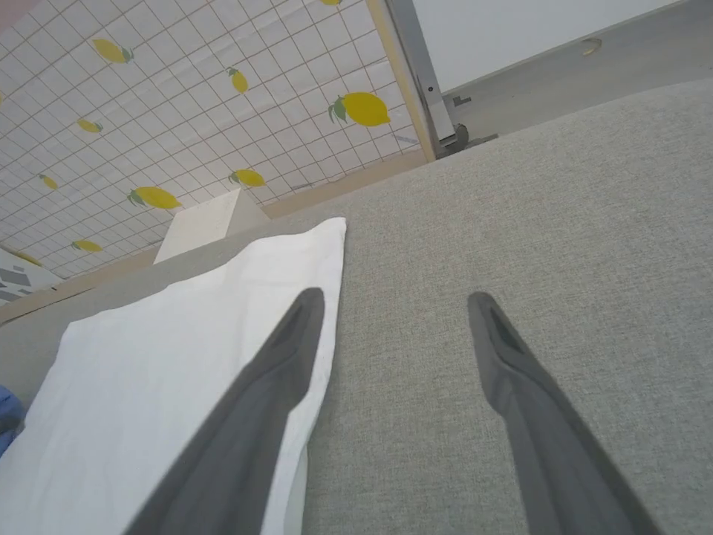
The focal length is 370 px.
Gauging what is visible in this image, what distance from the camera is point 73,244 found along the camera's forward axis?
3.756 feet

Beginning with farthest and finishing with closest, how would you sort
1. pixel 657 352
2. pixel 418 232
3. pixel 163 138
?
pixel 163 138 → pixel 418 232 → pixel 657 352

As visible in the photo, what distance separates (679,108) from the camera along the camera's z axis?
252 mm

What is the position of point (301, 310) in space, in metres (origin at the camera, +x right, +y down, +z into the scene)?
(-0.014, 0.011, 0.097)

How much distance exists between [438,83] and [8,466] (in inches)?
38.60

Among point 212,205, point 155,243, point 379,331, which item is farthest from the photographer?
point 155,243

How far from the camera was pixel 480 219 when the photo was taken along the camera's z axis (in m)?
0.259

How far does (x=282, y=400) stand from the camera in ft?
0.265

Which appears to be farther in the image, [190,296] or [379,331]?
[190,296]

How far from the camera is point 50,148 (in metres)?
0.875

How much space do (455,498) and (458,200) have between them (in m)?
0.201

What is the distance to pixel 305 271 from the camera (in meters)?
0.298

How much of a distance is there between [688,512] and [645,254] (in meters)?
0.126

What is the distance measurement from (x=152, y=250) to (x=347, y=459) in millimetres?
1151

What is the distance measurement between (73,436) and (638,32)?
1243 millimetres

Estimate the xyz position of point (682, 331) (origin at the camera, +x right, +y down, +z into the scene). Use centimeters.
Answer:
(15.9, 3.1, 16.5)

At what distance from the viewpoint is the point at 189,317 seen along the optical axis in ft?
1.095

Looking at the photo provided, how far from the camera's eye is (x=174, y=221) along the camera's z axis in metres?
1.014

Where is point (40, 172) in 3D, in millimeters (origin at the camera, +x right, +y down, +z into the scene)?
(-773, -234, 927)

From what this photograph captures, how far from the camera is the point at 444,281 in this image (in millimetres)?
238

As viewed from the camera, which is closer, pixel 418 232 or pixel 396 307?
pixel 396 307

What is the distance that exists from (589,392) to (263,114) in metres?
0.801

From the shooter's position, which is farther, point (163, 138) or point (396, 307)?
point (163, 138)
